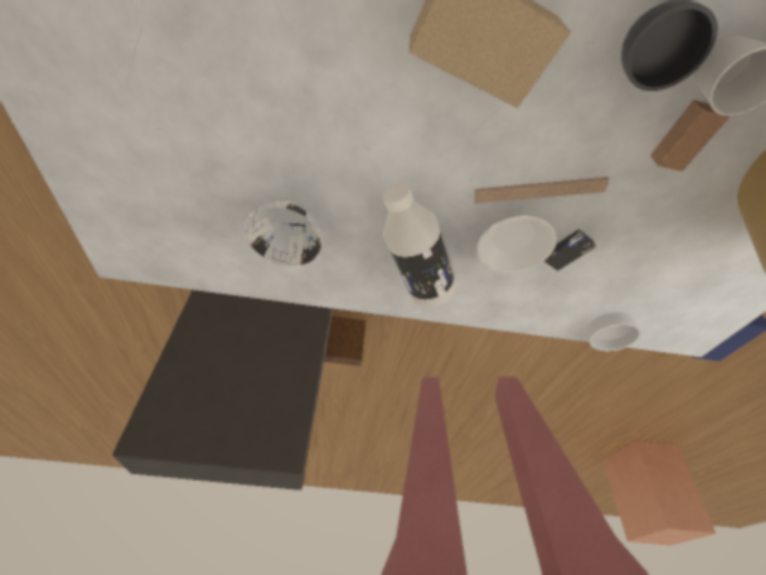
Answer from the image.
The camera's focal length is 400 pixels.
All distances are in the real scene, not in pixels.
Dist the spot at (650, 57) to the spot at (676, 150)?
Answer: about 9 cm
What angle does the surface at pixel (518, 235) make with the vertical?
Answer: about 90 deg
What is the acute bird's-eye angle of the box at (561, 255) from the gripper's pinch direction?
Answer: about 53 deg
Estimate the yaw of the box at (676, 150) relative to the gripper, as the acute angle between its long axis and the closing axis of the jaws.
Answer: about 78 deg
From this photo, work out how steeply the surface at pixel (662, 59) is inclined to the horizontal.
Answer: about 0 deg
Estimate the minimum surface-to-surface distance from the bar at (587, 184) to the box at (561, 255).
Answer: about 5 cm
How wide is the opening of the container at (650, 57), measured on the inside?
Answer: about 6 cm
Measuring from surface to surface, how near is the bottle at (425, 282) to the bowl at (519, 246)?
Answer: about 3 cm
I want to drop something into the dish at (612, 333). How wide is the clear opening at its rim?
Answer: about 7 cm
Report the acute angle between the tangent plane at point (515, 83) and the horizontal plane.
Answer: about 0 deg
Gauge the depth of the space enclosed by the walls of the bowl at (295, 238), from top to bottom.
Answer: about 4 cm
